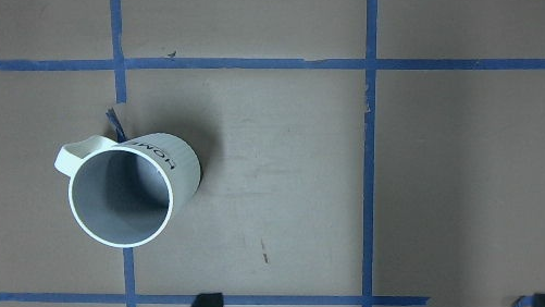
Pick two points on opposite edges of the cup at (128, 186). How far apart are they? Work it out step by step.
Physical size ≈ 11.2 cm
Endpoints: (71, 204), (199, 165)
Apparent size = sqrt((199 - 71)^2 + (204 - 165)^2) = 134 px
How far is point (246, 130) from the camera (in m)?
0.490
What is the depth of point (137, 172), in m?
0.496
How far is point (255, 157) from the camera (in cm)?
49.4
